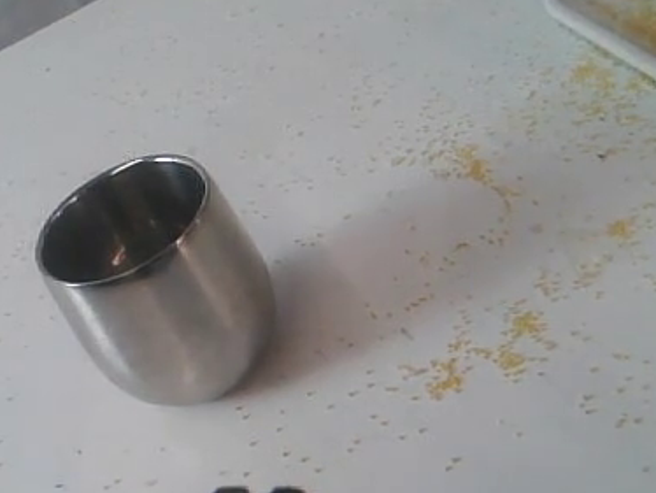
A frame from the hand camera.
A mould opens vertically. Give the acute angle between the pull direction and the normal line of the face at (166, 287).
85 degrees

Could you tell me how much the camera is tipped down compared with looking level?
38 degrees

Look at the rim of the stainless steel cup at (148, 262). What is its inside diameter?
0.061 meters

